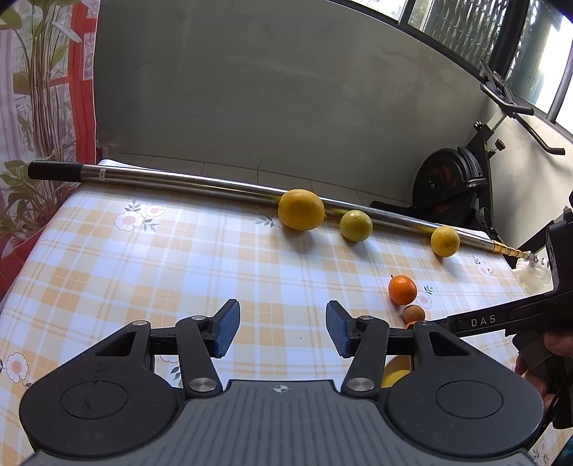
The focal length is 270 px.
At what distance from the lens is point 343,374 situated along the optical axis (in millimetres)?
234

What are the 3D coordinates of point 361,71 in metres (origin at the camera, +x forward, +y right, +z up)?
(1.074, 0.388, 0.831)

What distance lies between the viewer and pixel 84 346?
0.179 metres

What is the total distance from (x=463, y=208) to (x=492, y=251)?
0.654m

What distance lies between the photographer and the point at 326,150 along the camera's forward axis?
1.380 metres

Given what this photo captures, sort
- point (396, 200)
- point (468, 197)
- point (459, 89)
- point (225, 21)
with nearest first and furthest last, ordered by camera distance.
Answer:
point (225, 21) → point (468, 197) → point (459, 89) → point (396, 200)

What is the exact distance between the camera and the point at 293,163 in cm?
143.0

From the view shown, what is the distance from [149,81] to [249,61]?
19.80 inches

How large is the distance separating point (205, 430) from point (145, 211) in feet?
1.088

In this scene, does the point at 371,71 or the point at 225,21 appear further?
the point at 371,71

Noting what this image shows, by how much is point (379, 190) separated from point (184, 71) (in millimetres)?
1292

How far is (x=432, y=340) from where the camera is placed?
0.258 feet

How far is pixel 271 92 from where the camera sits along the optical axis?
3.763 feet

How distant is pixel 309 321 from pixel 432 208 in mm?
1259

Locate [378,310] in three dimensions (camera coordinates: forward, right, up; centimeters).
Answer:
(30.2, 11.6, -8.3)

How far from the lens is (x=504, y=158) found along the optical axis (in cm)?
102.5

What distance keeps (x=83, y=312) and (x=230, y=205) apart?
242mm

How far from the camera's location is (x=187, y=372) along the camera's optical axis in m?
0.063

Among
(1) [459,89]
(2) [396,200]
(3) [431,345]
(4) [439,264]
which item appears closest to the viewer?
(3) [431,345]

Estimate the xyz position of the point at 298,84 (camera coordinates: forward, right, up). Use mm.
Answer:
(1122, 80, 753)

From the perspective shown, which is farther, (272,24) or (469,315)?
(272,24)

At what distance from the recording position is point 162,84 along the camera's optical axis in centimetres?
105.0

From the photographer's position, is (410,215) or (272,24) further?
(410,215)
